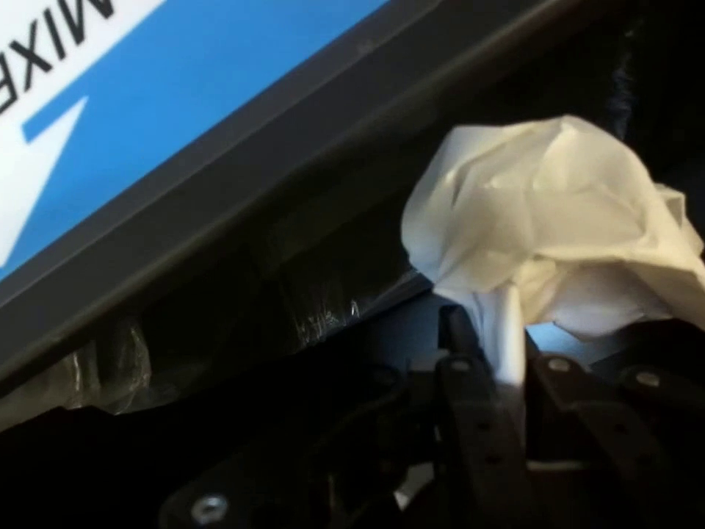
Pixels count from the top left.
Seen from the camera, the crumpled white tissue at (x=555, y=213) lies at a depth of 141 mm.
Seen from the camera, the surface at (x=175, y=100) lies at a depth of 144 mm.
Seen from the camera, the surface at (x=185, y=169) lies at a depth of 142 mm.
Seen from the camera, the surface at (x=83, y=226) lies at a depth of 156 mm.
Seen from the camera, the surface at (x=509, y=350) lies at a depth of 135 mm.
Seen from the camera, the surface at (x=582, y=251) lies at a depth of 138 mm.
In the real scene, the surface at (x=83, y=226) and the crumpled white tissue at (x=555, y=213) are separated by 130 mm, point to point.
